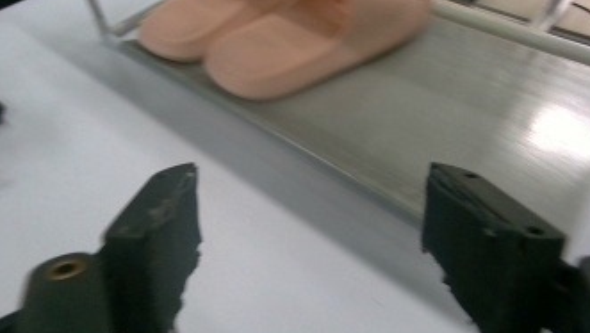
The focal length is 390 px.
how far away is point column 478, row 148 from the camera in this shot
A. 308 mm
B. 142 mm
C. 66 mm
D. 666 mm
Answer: A
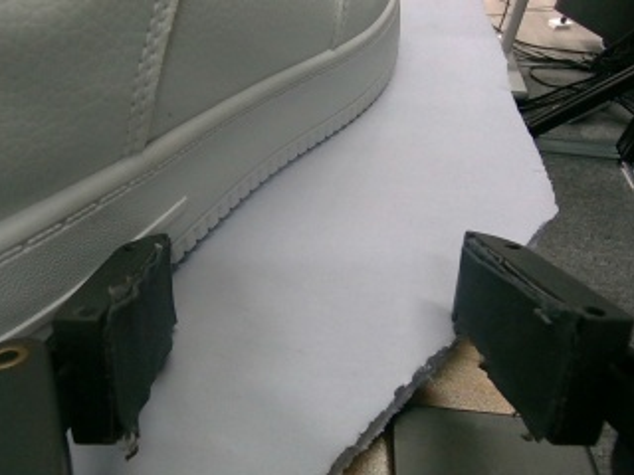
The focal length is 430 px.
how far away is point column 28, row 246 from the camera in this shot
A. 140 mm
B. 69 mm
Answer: B
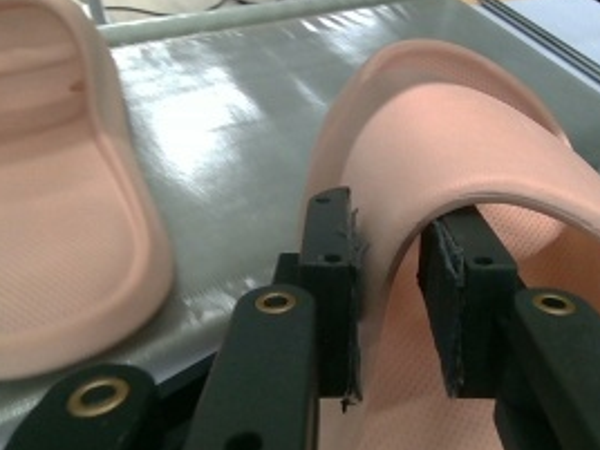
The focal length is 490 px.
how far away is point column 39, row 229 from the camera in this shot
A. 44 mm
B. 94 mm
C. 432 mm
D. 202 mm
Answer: D
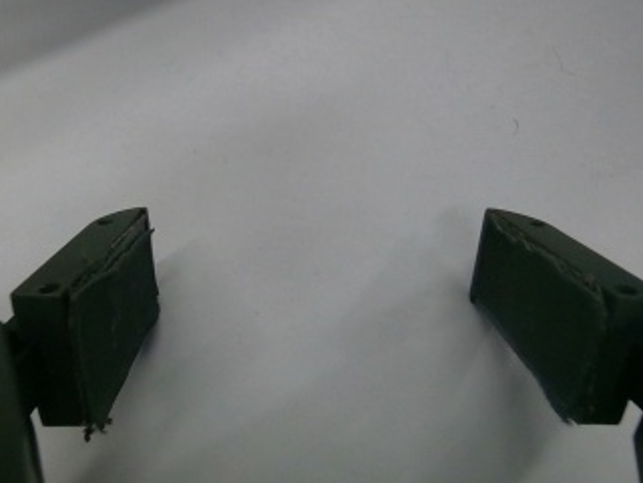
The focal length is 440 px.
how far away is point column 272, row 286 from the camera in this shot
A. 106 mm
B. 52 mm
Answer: A
